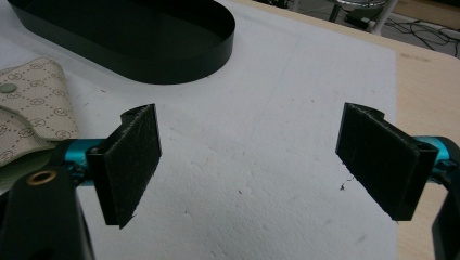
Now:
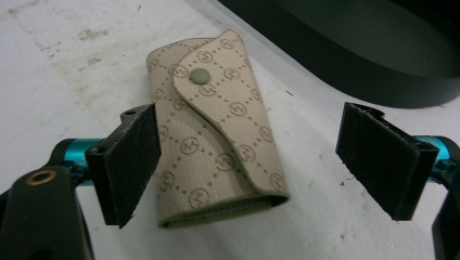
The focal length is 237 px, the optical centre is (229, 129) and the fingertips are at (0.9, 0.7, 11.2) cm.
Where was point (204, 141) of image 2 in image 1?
[11, 125]
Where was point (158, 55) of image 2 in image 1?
out of view
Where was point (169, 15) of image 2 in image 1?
[3, 57]
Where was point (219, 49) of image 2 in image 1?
[28, 70]
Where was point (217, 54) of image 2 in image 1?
[26, 73]
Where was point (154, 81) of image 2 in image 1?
out of view
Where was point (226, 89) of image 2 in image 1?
[30, 92]
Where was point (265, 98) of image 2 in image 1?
[83, 97]
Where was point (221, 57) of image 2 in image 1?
[30, 75]
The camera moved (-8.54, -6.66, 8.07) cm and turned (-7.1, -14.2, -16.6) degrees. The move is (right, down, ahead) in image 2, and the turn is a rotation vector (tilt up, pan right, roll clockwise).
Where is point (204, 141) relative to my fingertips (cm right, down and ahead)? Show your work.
Match in image 1: (11, 125)
Lens distortion: small
Without the rotation = (11, 125) rotated by (7.1, 14.2, 16.6) degrees = (109, 53)
Parallax in x = 109 − 204 = -95 px
Pixels from centre = 109 − 229 = -120 px
Depth = (focal length × move right − pixels from centre × move ahead) / parallax = (237 × (-8.54) − (-120) × 8.07) / (-95) = (-2023.98 − (-968.4)) / (-95) = -1055.58 / (-95) = 11.1 cm
Right of the camera = (x − centre x) × depth / focal length = (204 − 229) × 11.1 / 237 = -1.2 cm
Down from the camera = (y − centre y) × depth / focal length = (141 − 129) × 11.1 / 237 = 0.6 cm
Offset = (right, down, depth) − fingertips = (-1.2, 0.6, 11.1) − (0.9, 0.7, 11.2) = (-2.1, -0.1, -0.1) cm
If I closed now, would that point be between the fingertips? maybe
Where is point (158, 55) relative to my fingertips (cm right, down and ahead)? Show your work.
Match in image 1: out of view, so can't triangulate
Depth by eye ≈ 14.2 cm
Right of the camera = (x − centre x) × depth / focal length = (158 − 229) × 14.2 / 237 = -4.3 cm
Down from the camera = (y − centre y) × depth / focal length = (55 − 129) × 14.2 / 237 = -4.4 cm
Offset = (right, down, depth) − fingertips = (-4.3, -4.4, 14.2) − (0.9, 0.7, 11.2) = (-5.2, -5.1, 3.0) cm
If I closed now, would that point be between the fingertips? no
